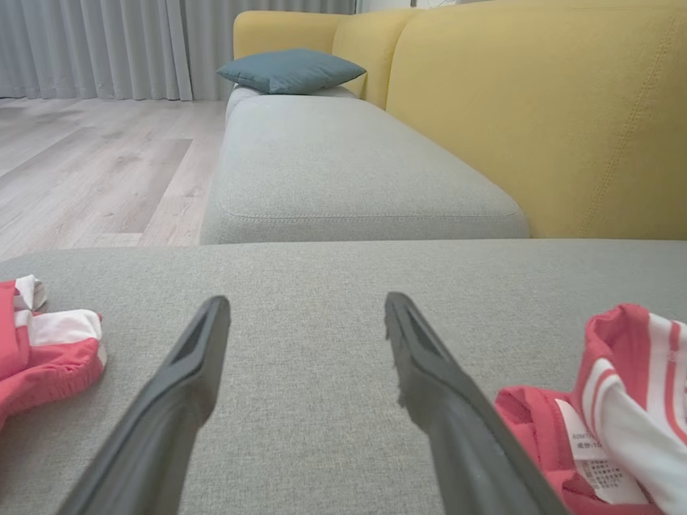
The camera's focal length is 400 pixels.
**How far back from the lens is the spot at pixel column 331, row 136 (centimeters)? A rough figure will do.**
92

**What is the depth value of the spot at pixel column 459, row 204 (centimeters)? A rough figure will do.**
68

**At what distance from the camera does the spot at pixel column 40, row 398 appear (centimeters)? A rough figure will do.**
20

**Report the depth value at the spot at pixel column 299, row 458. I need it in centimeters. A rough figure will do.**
21

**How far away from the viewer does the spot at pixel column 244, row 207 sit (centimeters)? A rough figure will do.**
62

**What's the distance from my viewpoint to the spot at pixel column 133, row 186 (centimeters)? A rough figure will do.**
156

